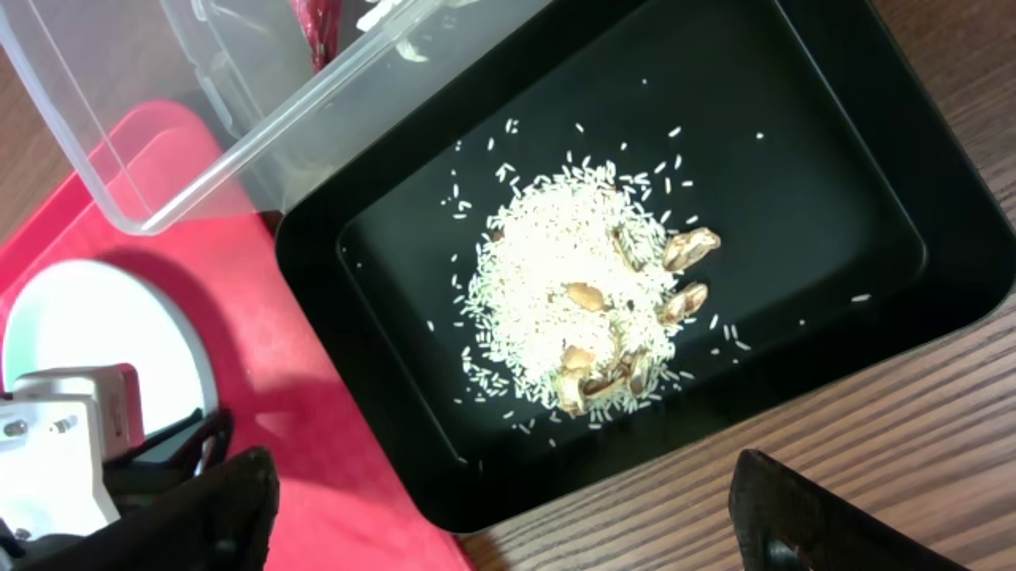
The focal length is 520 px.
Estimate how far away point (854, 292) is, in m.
0.22
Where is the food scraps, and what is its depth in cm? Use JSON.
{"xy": [588, 302], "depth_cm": 24.9}
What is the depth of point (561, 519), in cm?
28.2
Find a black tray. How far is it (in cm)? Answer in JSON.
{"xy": [859, 206], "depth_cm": 21.8}
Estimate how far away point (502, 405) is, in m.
0.28
